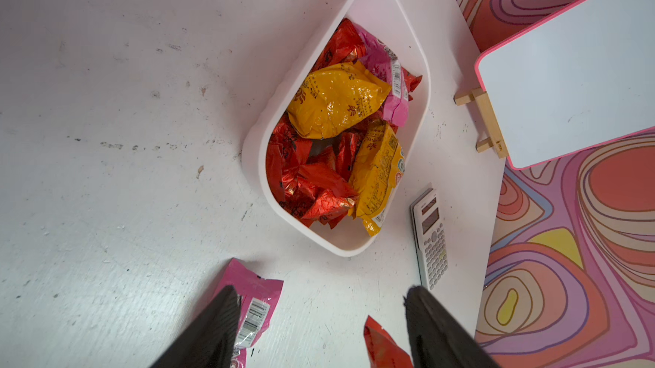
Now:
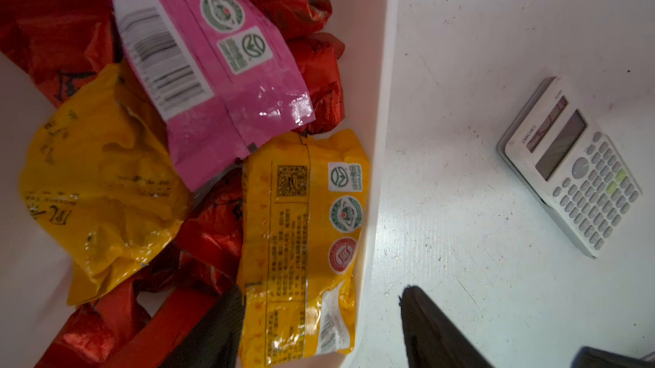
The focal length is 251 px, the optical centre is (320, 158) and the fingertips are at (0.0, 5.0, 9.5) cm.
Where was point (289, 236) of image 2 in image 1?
[386, 159]
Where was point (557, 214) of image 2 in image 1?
[422, 257]
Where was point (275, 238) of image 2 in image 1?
[384, 157]
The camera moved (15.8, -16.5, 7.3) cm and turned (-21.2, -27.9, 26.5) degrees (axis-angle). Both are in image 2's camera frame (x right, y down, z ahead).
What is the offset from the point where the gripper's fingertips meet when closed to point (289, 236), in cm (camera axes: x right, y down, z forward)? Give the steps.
Match in image 1: (386, 159)
Lens distortion: small
Corrected for the turn = (386, 159) rotated by (21.2, 27.9, -26.5) degrees = (528, -35)
Shift in y = -35 - 236 = -271 px
Pixels from centre = -35 - 158 = -193 px
Depth = (focal length * move down - pixels from centre * move ahead) / shift = (251 * (-16.5) - (-193) * 7.3) / (-271) = (-4141.5 - (-1408.9)) / (-271) = -2732.6 / (-271) = 10.1 cm
Right of the camera ~ -1.3 cm
Down from the camera ~ 2.9 cm
From the fingertips = (right, down, depth) - fingertips = (-1.3, 2.9, 10.1) - (0.0, 5.0, 9.5) = (-1.3, -2.1, 0.6) cm
Would the fingertips close on that exact spot? maybe
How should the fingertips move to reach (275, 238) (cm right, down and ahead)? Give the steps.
Match in image 1: (384, 157)
Lens distortion: small
Corrected for the turn = (384, 157) rotated by (21.2, 27.9, -26.5) degrees = (523, -35)
Shift in y = -35 - 238 = -273 px
Pixels from centre = -35 - 158 = -193 px
Depth = (focal length * move down - pixels from centre * move ahead) / shift = (251 * (-16.5) - (-193) * 7.3) / (-273) = (-4141.5 - (-1408.9)) / (-273) = -2732.6 / (-273) = 10.0 cm
Right of the camera ~ -1.8 cm
Down from the camera ~ 3.0 cm
From the fingertips = (right, down, depth) - fingertips = (-1.8, 3.0, 10.0) - (0.0, 5.0, 9.5) = (-1.8, -2.0, 0.5) cm
Would the fingertips close on that exact spot? maybe
